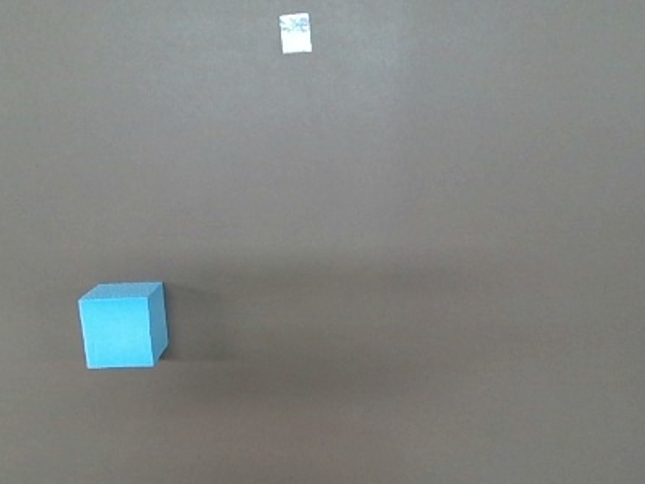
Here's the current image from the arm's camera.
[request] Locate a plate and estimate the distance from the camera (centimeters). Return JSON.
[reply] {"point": null, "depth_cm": null}
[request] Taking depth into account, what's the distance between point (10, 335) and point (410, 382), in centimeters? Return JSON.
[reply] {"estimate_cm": 38.5}
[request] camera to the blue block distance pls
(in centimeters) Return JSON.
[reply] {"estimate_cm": 51.5}
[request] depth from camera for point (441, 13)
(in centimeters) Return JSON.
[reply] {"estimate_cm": 54.3}
